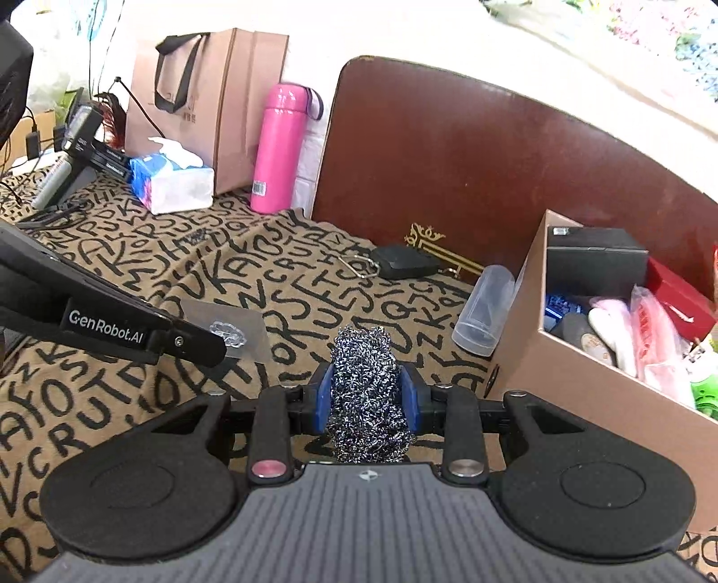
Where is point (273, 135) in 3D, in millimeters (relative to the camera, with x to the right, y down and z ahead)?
(-136, -221, 430)

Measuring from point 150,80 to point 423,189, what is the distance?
532 mm

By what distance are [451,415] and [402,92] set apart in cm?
41.2

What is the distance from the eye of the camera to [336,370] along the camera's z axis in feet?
0.447

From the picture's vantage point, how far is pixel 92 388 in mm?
170

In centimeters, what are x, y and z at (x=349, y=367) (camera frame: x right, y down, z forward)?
(-0.8, 3.2, 13.7)

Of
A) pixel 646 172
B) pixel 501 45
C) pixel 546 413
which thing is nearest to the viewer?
pixel 546 413

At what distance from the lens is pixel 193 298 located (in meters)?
0.280

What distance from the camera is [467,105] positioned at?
0.348 metres

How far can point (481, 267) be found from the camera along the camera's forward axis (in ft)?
1.384

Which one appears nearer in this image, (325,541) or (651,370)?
(325,541)

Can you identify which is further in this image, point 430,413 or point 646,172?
point 646,172

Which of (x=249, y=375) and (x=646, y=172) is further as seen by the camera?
(x=646, y=172)

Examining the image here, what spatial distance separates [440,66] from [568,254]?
28.8 centimetres

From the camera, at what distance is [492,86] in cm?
32.5

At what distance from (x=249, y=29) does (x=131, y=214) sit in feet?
1.221

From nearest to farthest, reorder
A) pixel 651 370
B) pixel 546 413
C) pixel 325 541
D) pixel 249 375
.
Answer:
pixel 325 541 < pixel 546 413 < pixel 651 370 < pixel 249 375

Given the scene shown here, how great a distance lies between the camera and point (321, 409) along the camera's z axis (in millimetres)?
99

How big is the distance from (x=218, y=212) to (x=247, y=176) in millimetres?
96

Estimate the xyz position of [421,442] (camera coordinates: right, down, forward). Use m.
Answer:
(0.036, 0.104, 0.210)

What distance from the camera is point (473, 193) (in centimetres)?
39.0

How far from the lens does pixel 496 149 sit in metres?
0.355

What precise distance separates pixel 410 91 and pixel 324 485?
43.3 centimetres
